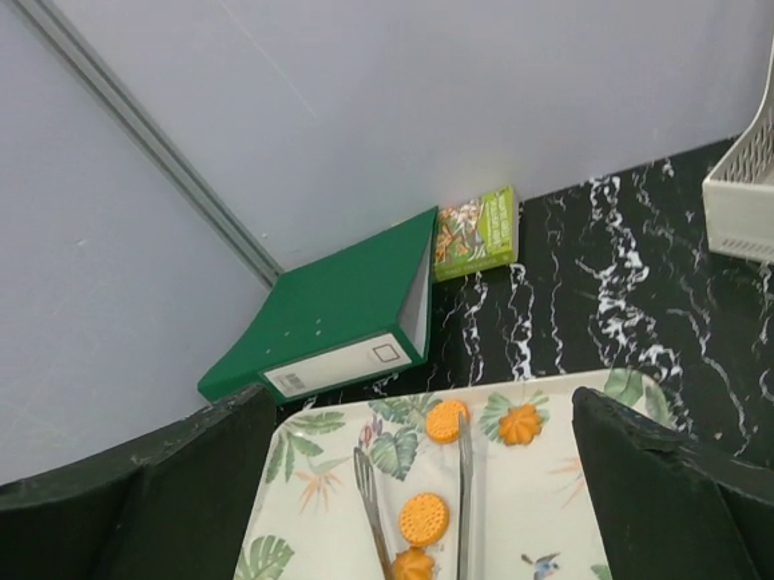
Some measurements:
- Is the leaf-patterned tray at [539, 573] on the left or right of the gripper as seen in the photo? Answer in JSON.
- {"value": "right"}
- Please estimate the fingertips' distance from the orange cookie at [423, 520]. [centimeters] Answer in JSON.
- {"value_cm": 35.3}
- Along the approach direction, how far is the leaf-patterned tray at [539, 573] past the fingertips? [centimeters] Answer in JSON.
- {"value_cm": 3.3}
